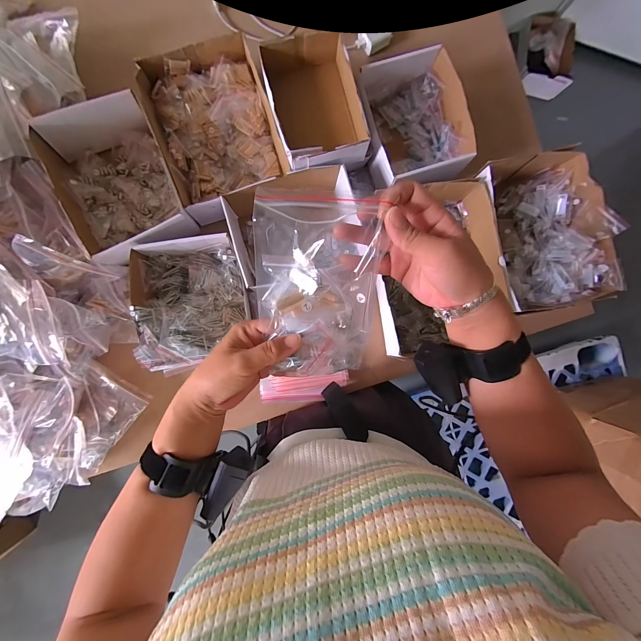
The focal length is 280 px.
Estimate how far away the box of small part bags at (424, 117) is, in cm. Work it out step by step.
Opposite edges: (408, 52), (424, 183)
Physical size ≈ 26.3 cm
Size in the image = √((424 - 408)² + (183 - 52)²) = 132 px
Depth = focal length × physical size / size in the image = 280 × 26.3 / 132 = 55.8 cm
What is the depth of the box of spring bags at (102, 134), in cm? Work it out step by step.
Opposite edges: (51, 112), (126, 264)
Physical size ≈ 30.9 cm
Size in the image = √((126 - 51)² + (264 - 112)²) = 169 px
Depth = focal length × physical size / size in the image = 280 × 30.9 / 169 = 51.2 cm
